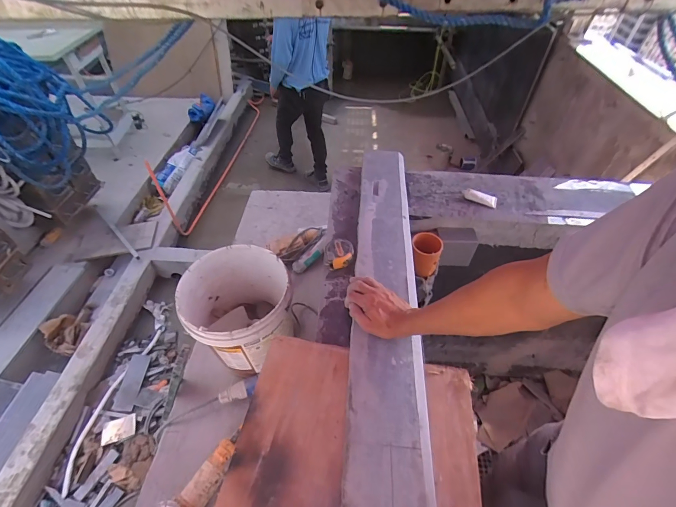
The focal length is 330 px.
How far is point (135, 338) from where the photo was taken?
2047 millimetres

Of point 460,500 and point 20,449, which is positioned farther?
point 20,449

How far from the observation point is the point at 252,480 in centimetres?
51.1

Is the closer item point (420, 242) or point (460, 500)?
point (460, 500)

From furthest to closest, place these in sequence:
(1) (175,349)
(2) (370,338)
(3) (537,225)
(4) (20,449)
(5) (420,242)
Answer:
(1) (175,349), (4) (20,449), (3) (537,225), (5) (420,242), (2) (370,338)

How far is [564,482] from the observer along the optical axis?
336mm

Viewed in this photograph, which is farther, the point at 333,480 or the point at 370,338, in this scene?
the point at 370,338

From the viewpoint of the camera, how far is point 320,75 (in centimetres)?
252.7

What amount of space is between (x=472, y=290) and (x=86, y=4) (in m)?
1.517

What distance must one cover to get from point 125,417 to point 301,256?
128.0 centimetres

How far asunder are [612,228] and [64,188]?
9.304ft

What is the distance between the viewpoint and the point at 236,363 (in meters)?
0.982

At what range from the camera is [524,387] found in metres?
1.807

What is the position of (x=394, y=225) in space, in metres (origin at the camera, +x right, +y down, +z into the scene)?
(0.153, -0.077, 0.904)

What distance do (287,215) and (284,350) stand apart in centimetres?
108.6

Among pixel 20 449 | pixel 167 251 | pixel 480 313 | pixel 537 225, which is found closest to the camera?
pixel 480 313

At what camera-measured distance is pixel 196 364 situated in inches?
43.93

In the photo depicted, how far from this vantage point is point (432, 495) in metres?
0.491

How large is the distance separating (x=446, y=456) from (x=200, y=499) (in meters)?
0.653

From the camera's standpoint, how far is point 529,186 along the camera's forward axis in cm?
105.5

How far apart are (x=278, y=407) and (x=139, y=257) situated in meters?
2.059

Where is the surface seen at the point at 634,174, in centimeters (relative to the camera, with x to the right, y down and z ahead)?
(133.2, -35.3, 150.2)

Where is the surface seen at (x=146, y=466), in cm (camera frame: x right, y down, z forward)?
(-90.3, 100.3, 157.8)
